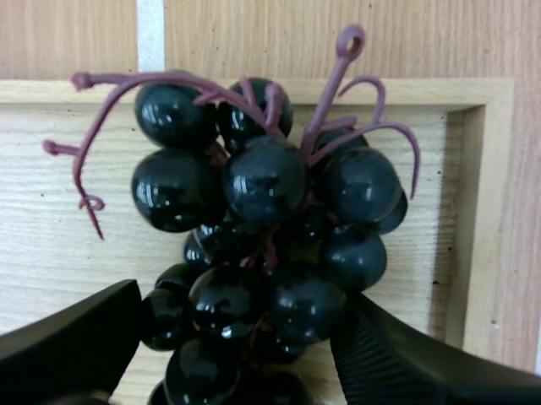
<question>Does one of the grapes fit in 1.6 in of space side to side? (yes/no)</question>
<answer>Yes.</answer>
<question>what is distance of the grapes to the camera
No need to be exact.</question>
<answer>3 in.</answer>
